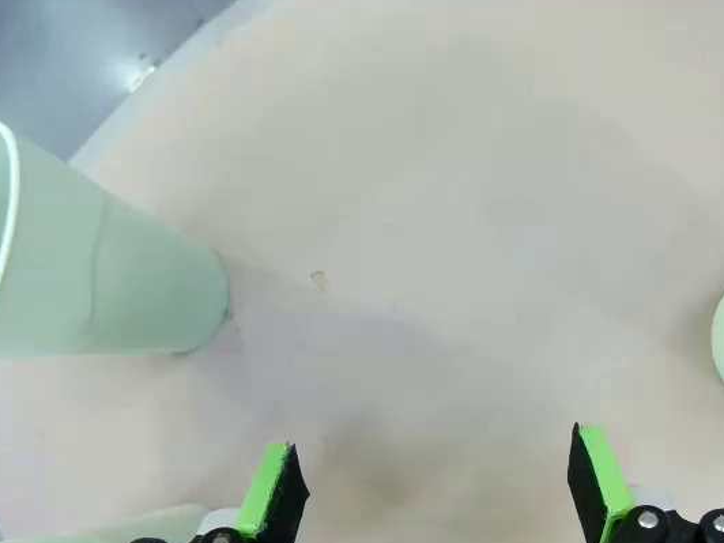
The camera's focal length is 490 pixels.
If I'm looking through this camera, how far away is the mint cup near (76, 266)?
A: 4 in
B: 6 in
B
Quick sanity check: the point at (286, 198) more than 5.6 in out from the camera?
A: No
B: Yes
B
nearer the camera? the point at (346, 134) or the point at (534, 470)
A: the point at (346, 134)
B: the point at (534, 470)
B
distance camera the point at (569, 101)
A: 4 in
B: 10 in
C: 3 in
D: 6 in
B
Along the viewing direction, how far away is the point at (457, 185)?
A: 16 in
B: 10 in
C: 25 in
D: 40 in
B
